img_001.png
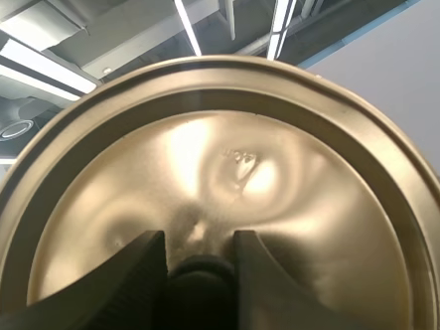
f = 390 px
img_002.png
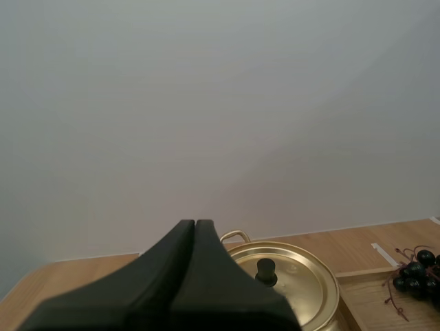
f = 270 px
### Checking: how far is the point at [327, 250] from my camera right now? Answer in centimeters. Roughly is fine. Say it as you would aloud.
Fifty centimetres

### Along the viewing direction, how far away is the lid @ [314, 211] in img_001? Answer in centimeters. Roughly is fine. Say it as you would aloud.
Fourteen centimetres

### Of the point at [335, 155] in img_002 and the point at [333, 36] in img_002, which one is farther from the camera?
The point at [335, 155] in img_002

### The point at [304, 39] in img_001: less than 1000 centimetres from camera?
Yep

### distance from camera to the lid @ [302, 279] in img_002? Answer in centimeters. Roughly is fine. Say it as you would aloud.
Thirty-four centimetres

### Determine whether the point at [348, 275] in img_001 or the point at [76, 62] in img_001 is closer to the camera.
The point at [348, 275] in img_001

